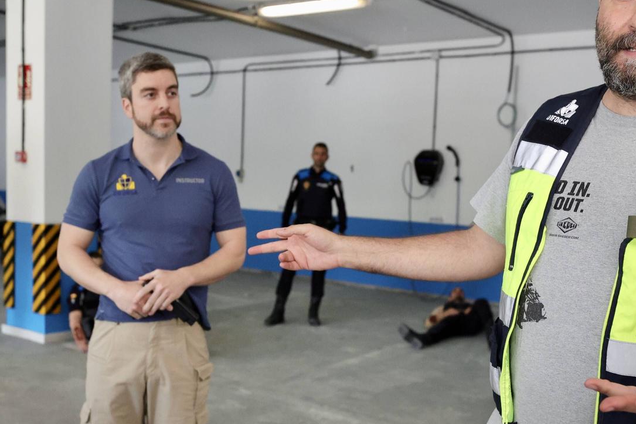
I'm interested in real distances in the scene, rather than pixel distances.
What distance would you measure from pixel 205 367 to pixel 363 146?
8166mm

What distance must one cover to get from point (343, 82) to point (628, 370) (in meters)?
9.59

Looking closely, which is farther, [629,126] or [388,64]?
[388,64]

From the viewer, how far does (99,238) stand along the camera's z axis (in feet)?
7.79

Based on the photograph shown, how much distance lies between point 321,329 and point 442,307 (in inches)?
45.0

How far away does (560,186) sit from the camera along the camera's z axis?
125 centimetres

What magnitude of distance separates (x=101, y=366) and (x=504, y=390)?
1.33m

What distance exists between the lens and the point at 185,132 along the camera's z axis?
12.7 metres

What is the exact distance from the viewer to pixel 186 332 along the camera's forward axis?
2228mm

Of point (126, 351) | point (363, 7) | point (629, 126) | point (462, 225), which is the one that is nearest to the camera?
point (629, 126)

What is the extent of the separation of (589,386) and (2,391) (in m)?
4.29

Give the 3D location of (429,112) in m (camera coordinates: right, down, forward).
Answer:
(1.42, -1.26, 9.62)

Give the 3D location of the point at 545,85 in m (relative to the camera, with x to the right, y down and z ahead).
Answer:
(2.61, -1.44, 8.67)

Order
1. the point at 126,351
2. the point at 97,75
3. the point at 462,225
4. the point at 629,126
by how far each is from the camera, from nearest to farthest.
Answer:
the point at 629,126
the point at 126,351
the point at 97,75
the point at 462,225

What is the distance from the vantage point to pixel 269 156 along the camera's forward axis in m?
11.3

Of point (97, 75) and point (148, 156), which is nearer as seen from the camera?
point (148, 156)

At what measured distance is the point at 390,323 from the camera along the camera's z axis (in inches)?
294

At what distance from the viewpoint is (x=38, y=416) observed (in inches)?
160

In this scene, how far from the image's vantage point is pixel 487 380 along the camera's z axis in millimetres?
5318

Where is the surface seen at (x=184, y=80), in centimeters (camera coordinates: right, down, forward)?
(-220, -216, 1247)

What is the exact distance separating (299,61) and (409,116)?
2045 millimetres

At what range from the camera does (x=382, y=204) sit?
10.1 metres

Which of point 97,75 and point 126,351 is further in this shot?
point 97,75
